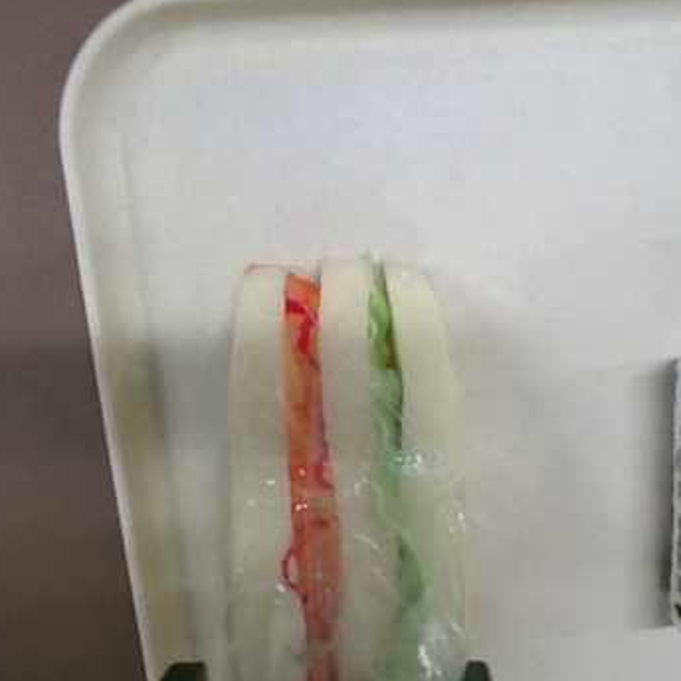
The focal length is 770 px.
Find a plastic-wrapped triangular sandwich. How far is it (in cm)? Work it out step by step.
Location: (345, 553)
Edge pixels: (228, 583), (464, 583)
Span in pixels = 464 - 228 = 236 px
Actual span ≈ 4.7 cm
Depth = focal length * actual span / span in pixels = 770 * 4.7 / 236 = 15.3 cm
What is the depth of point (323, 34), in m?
0.19
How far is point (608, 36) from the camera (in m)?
0.19
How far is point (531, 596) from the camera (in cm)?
22.6
